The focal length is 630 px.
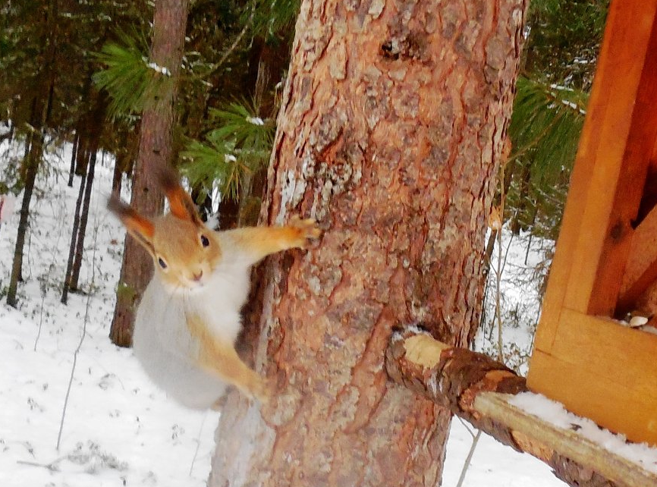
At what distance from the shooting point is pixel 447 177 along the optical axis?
4.64 ft

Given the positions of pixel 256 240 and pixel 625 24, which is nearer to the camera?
pixel 625 24

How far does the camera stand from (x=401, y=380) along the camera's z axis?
135 centimetres

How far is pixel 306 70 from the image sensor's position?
1.49m

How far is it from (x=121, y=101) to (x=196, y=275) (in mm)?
1551

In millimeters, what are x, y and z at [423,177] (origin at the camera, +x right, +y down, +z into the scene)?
(209, -146, 1400)

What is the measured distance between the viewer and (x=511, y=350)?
7.58 metres

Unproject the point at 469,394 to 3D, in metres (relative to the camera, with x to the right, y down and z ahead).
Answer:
(0.26, 0.28, 1.16)

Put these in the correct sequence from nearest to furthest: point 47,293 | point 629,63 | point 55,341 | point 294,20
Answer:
point 629,63, point 294,20, point 55,341, point 47,293

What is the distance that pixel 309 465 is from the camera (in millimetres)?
1397

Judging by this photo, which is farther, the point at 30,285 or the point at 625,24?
the point at 30,285

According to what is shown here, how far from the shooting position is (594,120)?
3.72 ft

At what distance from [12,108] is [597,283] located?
853 centimetres

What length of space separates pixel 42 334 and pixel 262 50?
417 centimetres

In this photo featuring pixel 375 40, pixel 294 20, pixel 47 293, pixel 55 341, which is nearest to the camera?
pixel 375 40

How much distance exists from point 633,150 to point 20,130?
797 centimetres

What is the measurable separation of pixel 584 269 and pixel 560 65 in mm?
4753

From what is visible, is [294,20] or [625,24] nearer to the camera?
[625,24]

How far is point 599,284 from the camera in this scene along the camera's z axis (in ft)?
3.54

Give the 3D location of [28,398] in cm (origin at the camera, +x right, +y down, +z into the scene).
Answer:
(-252, 130, 518)

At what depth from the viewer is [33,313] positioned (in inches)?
319

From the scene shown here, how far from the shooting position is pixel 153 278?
188 cm

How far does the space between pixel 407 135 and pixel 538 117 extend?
4.24 feet
